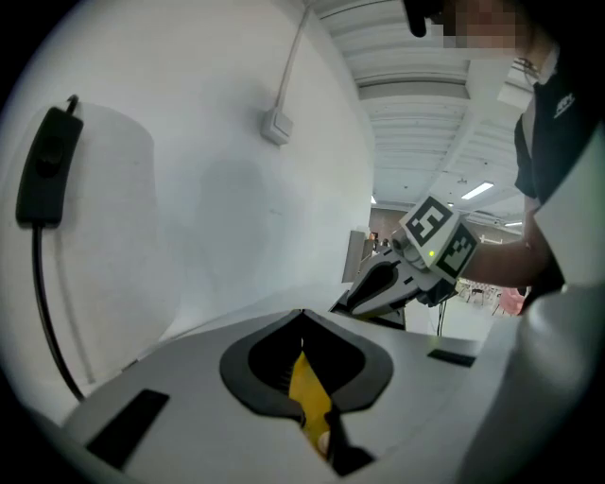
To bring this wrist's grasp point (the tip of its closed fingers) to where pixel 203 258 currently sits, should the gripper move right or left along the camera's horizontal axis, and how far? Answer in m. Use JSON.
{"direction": "left", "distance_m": 0.241}

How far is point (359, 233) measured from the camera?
119.4 centimetres

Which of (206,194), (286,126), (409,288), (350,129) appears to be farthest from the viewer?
(350,129)

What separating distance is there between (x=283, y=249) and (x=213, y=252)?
26.4cm

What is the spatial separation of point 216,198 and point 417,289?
416mm

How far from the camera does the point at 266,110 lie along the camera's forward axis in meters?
0.347

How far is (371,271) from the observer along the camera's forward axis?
213mm

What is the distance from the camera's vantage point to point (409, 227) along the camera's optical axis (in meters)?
0.162

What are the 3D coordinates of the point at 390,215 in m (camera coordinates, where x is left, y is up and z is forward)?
(-3.557, 1.042, 5.007)

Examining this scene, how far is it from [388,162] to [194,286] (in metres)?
3.432

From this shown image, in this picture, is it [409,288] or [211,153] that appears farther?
[211,153]

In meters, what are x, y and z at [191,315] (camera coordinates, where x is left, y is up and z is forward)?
(0.275, -0.187, 0.287)

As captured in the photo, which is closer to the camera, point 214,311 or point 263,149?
point 214,311

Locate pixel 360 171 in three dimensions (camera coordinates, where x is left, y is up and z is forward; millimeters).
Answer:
(-589, 684, 1250)

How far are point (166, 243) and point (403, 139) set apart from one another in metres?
2.854

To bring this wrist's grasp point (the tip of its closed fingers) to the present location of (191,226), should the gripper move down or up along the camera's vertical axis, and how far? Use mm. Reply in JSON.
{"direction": "up", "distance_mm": 87}

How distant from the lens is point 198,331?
0.279 meters

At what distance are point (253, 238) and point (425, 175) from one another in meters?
3.832

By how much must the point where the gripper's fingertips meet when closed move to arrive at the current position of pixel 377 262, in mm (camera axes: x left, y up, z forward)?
(-117, 20, 103)

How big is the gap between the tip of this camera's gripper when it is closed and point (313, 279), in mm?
709

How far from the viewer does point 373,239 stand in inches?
53.23

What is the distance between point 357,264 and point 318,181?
2.814 ft

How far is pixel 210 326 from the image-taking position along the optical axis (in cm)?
31.1

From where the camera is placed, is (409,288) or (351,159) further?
(351,159)

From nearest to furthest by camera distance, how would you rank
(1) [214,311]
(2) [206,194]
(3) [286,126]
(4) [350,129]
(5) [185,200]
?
(5) [185,200] < (2) [206,194] < (1) [214,311] < (3) [286,126] < (4) [350,129]

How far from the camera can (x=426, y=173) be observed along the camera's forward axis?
2.306 metres

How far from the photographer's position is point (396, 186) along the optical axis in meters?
3.470
